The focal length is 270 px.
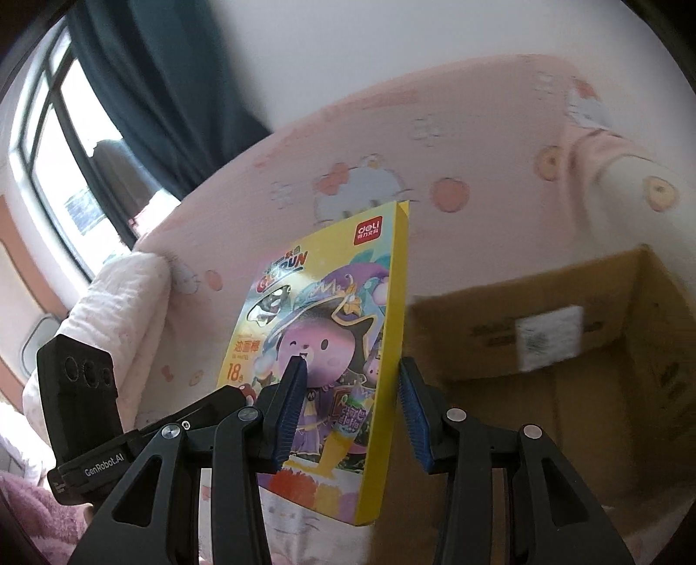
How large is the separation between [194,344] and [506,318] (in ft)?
2.841

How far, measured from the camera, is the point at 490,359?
26.7 centimetres

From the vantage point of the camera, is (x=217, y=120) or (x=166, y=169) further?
(x=166, y=169)

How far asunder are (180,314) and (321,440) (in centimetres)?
85.2

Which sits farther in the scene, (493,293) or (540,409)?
(540,409)

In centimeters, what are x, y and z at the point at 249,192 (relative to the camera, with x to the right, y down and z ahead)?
(-21.4, -21.3, 51.0)

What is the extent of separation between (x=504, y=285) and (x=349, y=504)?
222mm

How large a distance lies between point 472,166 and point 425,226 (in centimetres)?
14.4

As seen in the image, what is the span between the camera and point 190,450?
2.28 inches

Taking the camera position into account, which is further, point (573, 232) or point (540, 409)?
point (573, 232)

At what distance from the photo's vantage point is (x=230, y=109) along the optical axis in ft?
1.473

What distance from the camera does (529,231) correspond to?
39.8 cm

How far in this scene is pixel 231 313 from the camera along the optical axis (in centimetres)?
69.3

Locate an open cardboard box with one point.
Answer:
(587, 369)

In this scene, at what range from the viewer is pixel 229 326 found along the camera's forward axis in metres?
0.713

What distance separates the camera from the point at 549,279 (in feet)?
0.665

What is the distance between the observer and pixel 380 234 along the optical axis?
140 millimetres

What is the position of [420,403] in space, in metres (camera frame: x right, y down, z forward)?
(0.023, 0.036, 0.081)
